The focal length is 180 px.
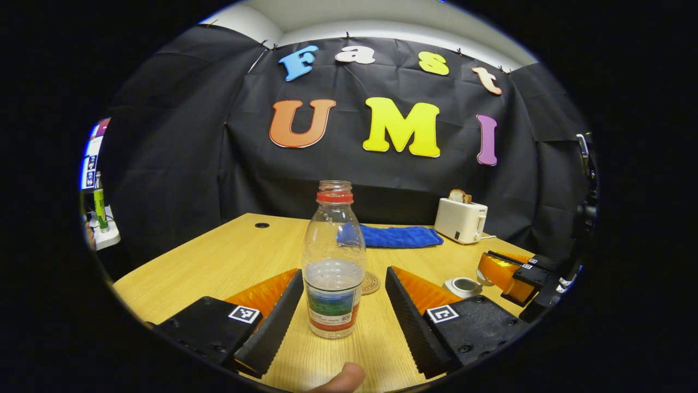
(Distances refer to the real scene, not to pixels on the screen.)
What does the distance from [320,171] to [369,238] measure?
0.359 metres

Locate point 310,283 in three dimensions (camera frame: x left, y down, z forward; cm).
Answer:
(3.2, 8.1, 12.7)

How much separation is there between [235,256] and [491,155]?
3.381 feet

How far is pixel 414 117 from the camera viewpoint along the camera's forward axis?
0.644 m

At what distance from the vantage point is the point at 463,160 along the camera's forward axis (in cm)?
62.8

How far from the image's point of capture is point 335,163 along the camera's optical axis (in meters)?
0.662

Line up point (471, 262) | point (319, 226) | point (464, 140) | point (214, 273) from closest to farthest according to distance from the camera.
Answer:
point (319, 226), point (214, 273), point (471, 262), point (464, 140)

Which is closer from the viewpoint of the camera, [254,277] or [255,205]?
[254,277]

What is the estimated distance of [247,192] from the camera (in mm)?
683

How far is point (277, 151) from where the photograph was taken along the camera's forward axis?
66.1 cm

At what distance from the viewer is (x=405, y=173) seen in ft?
2.171

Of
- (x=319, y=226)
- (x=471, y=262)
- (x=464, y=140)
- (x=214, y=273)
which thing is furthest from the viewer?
(x=464, y=140)

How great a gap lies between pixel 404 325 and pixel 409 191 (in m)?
0.635

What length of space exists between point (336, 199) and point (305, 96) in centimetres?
79.4

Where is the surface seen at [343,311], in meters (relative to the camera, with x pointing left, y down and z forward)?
(0.005, 0.120, 0.129)

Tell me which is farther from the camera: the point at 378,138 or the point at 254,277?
the point at 378,138

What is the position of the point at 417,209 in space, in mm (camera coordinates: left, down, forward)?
(-295, 54, 689)

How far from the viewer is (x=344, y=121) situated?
664 mm

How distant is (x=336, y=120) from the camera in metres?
0.664

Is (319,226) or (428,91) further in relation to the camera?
(428,91)

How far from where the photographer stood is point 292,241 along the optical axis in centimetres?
44.9

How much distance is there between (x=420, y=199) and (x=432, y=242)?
251 millimetres

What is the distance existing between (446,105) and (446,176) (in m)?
0.411
